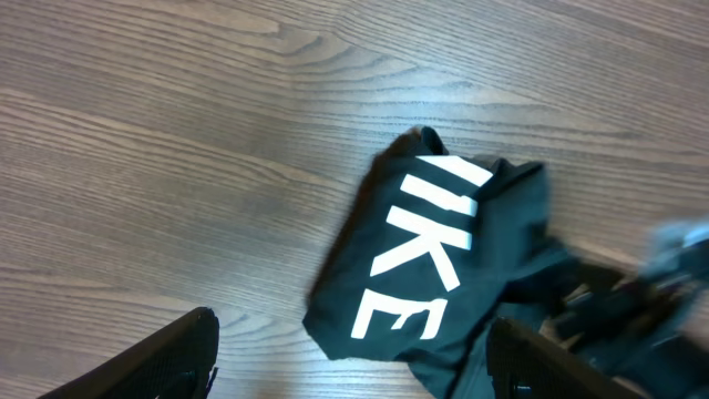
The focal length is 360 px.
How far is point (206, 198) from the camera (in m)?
0.347
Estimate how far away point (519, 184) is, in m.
0.344
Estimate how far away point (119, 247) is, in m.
0.351
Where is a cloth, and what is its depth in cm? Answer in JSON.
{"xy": [447, 251], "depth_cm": 33.1}
